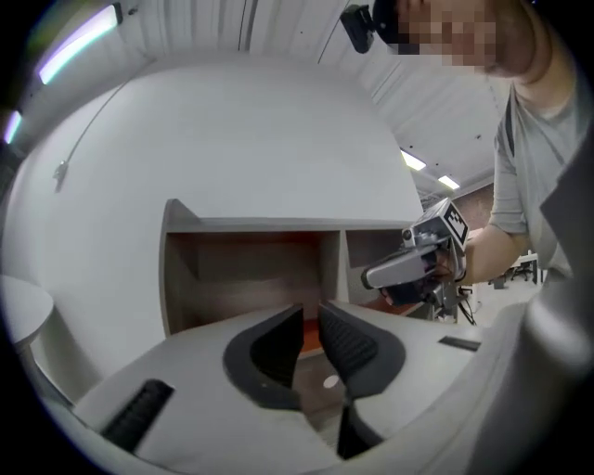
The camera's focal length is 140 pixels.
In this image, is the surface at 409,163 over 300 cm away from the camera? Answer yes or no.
no
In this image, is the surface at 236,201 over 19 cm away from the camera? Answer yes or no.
yes
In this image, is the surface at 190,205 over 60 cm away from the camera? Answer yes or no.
no
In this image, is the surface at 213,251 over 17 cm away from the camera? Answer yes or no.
yes
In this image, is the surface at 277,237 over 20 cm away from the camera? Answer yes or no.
yes
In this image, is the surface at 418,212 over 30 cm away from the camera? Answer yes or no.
yes
